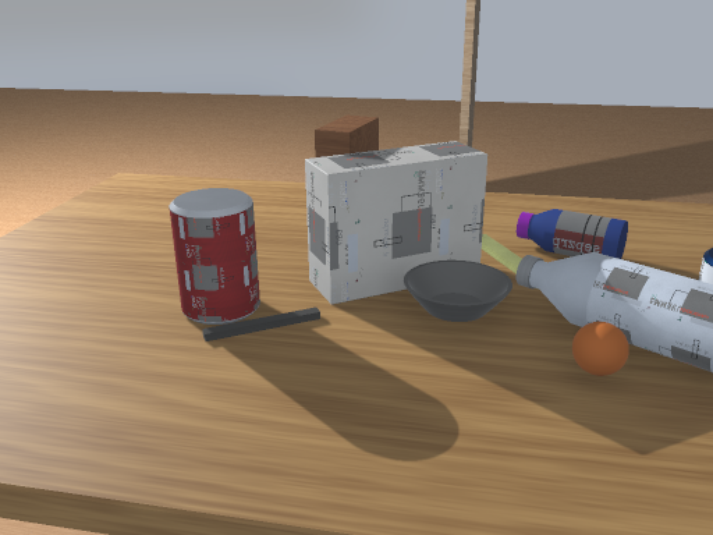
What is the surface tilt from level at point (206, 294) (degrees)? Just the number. 90
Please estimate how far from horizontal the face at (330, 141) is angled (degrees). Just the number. 90
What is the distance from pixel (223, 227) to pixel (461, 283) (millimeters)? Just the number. 243
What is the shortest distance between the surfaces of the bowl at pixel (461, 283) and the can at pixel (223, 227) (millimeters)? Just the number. 137
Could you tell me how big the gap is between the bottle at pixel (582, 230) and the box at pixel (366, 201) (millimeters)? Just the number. 76
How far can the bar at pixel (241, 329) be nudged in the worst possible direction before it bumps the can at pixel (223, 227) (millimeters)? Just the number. 11
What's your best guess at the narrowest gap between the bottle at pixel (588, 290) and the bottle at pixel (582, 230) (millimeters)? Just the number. 97
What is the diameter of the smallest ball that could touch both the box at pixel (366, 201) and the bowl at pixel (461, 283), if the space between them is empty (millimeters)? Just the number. 5
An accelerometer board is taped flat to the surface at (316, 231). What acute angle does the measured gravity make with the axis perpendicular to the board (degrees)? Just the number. 90
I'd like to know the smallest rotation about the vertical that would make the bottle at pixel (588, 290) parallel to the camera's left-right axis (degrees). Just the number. 43
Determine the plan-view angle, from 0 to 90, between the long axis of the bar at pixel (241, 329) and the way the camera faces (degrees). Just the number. 68
